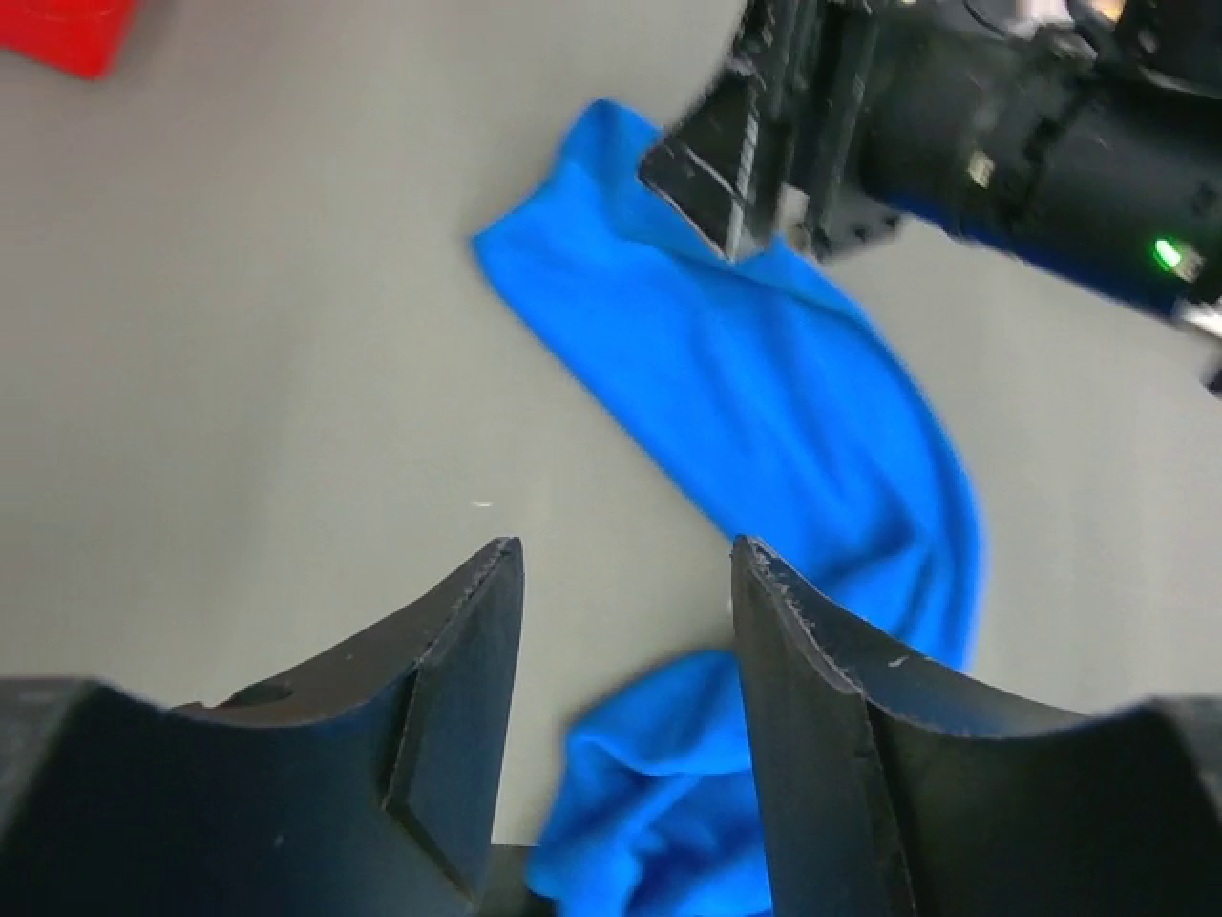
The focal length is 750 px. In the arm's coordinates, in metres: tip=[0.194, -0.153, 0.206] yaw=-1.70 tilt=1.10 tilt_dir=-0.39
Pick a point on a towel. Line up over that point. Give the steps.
Towel: at (766, 383)
Spot straight below the gripper: (429, 574)
Error right in the picture ≈ 0.173 m
Error up in the picture ≈ 0.103 m
Picture right, in the arm's axes = (cos(yaw), sin(yaw)) = (cos(-1.70), sin(-1.70)) = (-0.129, -0.992)
Picture up, in the arm's axes = (-sin(yaw), cos(yaw)) = (0.992, -0.129)
Move = error right * picture right + error up * picture up = 0.173 * (-0.129, -0.992) + 0.103 * (0.992, -0.129) = (0.080, -0.185) m
Target = tip + move = (0.194, -0.153) + (0.080, -0.185) = (0.274, -0.338) m
Distance to move = sqrt(0.080^2 + (-0.185)^2) = 0.202 m
Lined up to begin with (within 0.02 m)? 0.202 >= 0.02, so no
